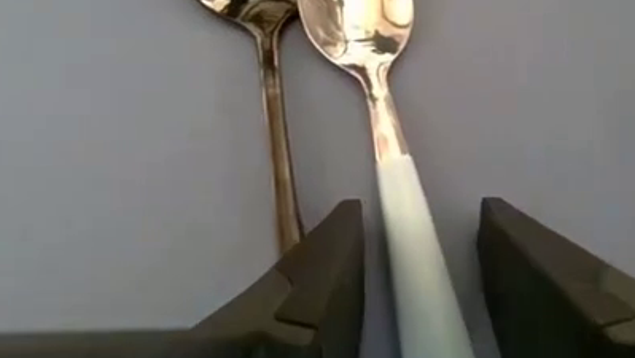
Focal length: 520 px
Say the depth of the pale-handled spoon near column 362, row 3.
Depth: 11.3 cm.
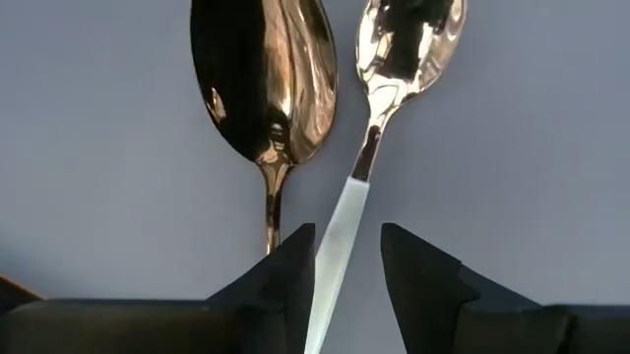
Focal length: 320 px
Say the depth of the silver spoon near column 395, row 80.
Depth: 9.2 cm.
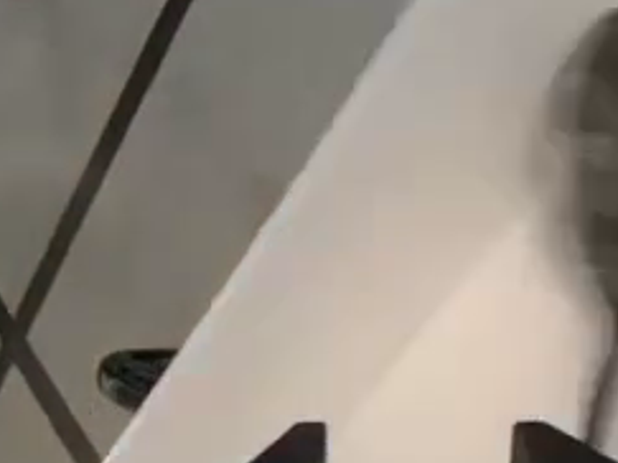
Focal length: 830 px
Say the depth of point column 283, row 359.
Depth: 16.7 cm.
